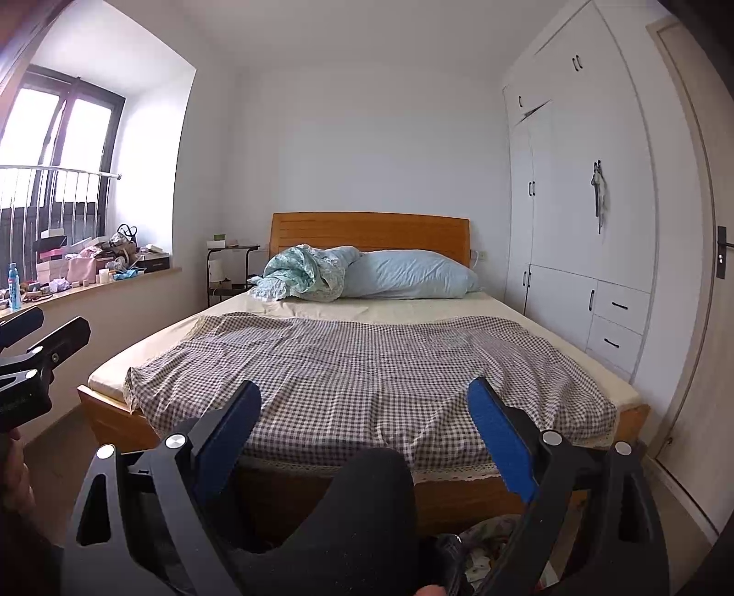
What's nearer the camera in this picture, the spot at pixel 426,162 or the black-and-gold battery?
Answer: No black-and-gold battery in view.
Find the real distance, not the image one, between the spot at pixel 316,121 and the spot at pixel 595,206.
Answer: 2.4 metres.
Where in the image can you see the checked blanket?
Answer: 367,367
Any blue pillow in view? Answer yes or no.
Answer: Yes.
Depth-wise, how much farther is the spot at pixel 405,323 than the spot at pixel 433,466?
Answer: 0.8 metres.
